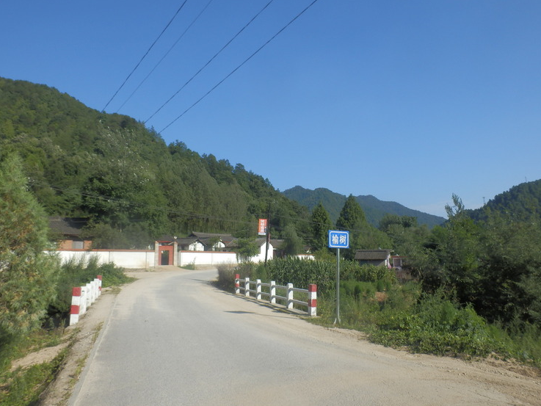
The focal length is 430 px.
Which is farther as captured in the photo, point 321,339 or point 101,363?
point 321,339

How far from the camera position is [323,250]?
5665 centimetres

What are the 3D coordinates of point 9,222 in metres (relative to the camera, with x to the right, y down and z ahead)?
(-4.02, 0.31, 6.63)

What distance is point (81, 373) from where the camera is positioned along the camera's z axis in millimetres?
7258

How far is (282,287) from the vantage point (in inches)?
669

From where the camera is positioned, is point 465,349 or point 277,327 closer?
point 465,349

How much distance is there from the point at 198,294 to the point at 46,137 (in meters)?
54.6

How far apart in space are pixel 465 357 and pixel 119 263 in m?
41.9

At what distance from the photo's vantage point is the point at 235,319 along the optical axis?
45.0 feet

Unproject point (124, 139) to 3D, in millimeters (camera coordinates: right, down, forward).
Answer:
(-20817, -8990, 61458)

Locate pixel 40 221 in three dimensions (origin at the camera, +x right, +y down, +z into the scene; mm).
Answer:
(-3846, 308, 7217)

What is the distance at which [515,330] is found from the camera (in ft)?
47.2

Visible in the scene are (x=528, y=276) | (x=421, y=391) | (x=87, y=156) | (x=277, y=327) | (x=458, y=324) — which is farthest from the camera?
(x=87, y=156)

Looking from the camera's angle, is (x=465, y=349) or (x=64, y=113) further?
(x=64, y=113)

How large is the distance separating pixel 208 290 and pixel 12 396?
1867cm

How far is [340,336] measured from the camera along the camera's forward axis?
35.6 ft

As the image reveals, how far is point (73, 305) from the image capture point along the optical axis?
13.4 metres

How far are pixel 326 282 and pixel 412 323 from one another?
1285 cm

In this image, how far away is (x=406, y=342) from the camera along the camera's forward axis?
31.4 feet

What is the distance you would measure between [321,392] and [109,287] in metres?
23.1

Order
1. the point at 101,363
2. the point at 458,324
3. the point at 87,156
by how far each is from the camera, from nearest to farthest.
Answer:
the point at 101,363 → the point at 458,324 → the point at 87,156

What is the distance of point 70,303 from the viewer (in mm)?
14845

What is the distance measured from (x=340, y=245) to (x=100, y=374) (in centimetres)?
840
